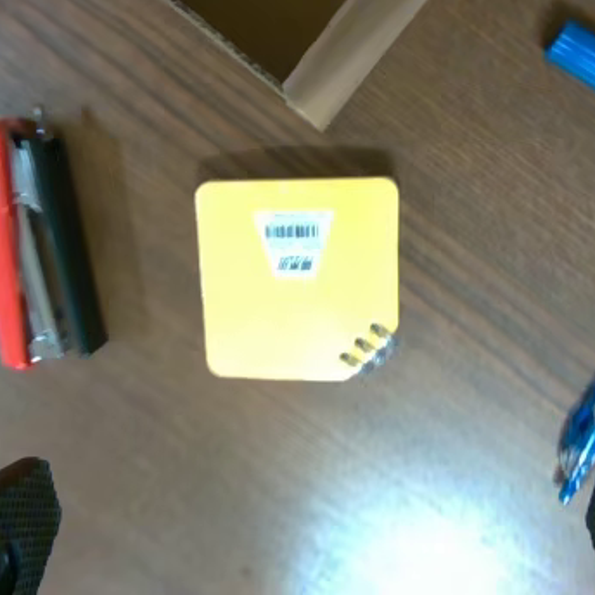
For the white barcode label near (293, 232), the width is 0.024 metres.
Between the blue pen near (594, 415) and the white barcode label near (293, 232), the distance is 0.148 metres.
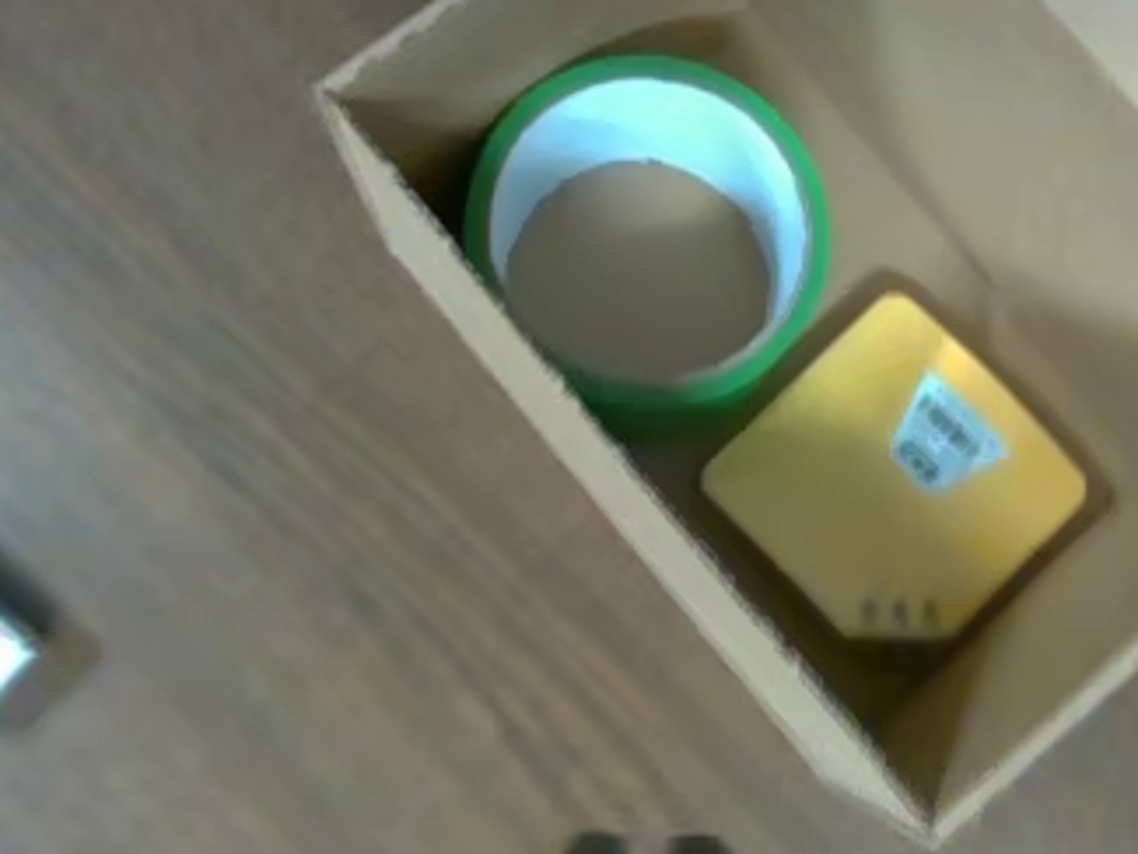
Between the white barcode label near (947, 439) and the green tape roll near (667, 110), the distance is 0.116 metres.
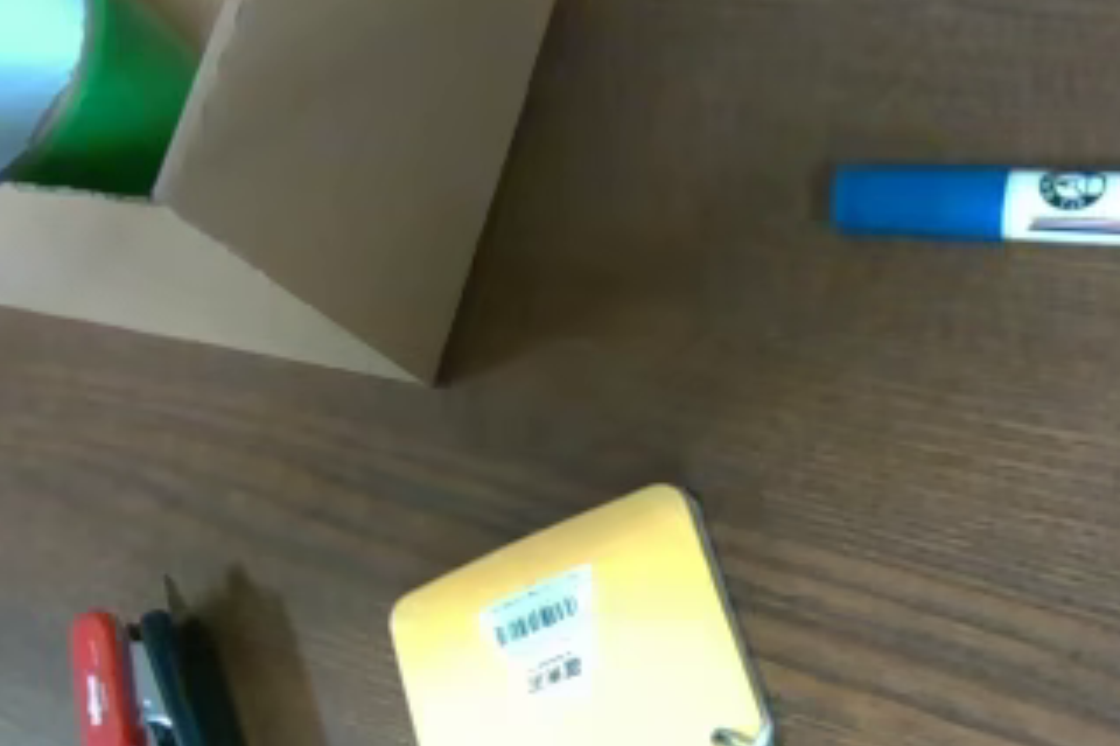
Between the green tape roll near (29, 71) and the white barcode label near (544, 618), the distance is 0.232 metres.
